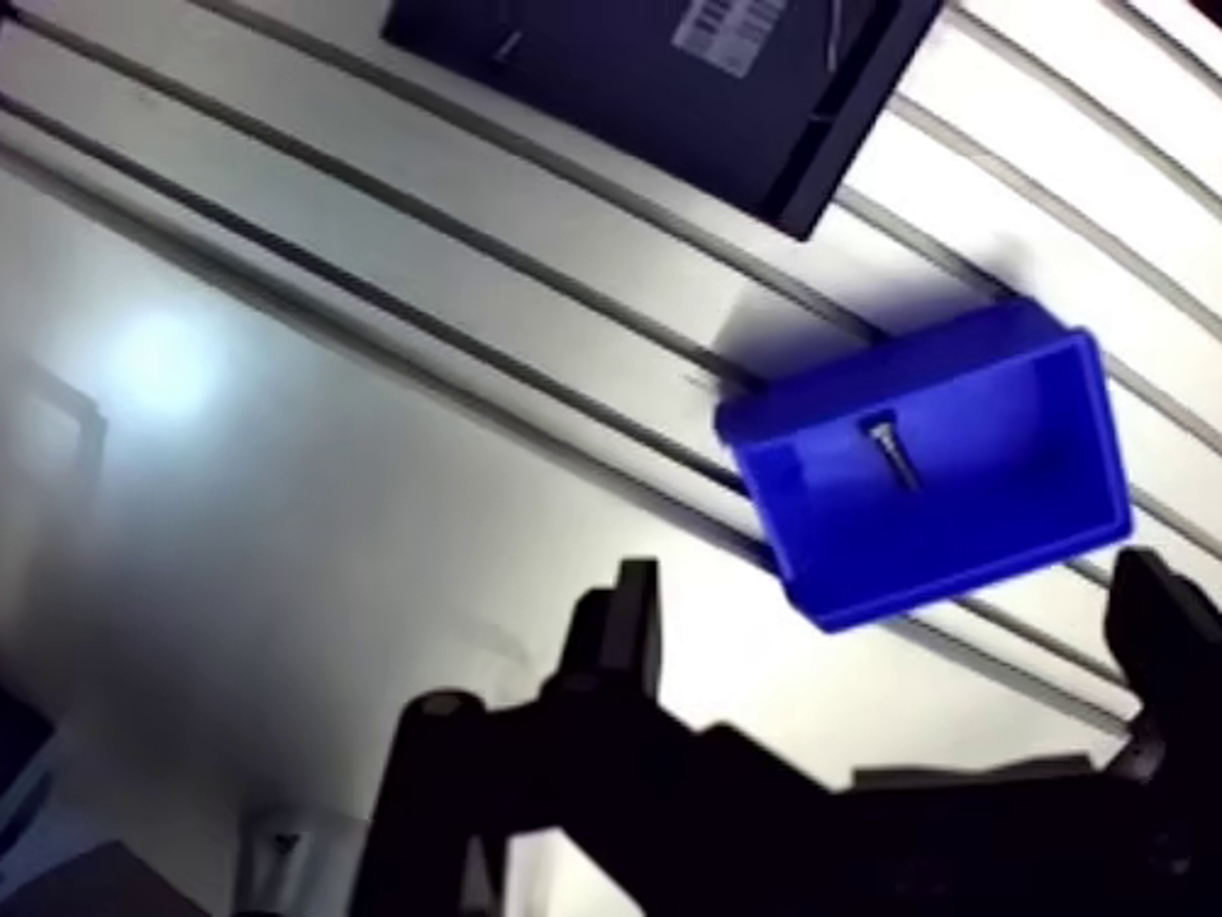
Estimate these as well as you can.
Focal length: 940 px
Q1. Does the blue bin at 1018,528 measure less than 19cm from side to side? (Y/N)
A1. Y

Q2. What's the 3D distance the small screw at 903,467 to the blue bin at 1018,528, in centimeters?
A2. 6.5

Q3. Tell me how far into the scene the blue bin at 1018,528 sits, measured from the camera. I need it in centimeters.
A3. 42.6

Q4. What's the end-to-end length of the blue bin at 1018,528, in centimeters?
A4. 16.7

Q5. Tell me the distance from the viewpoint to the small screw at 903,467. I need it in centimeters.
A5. 45.4

